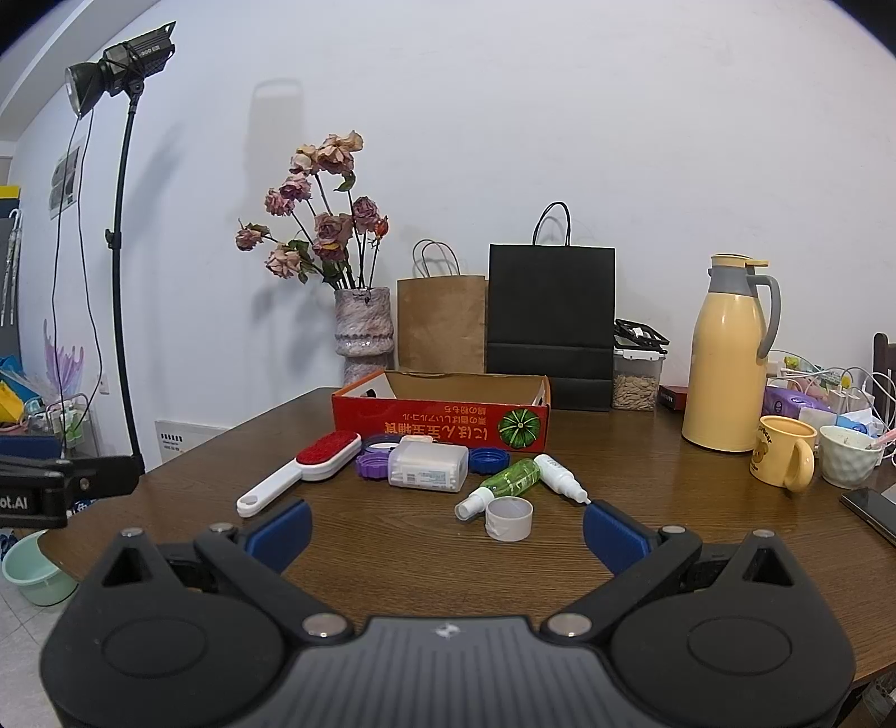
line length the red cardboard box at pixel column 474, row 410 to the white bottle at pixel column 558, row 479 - 17.7cm
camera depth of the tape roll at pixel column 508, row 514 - 40.1cm
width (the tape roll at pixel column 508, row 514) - 4.4cm
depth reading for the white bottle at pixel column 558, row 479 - 45.5cm
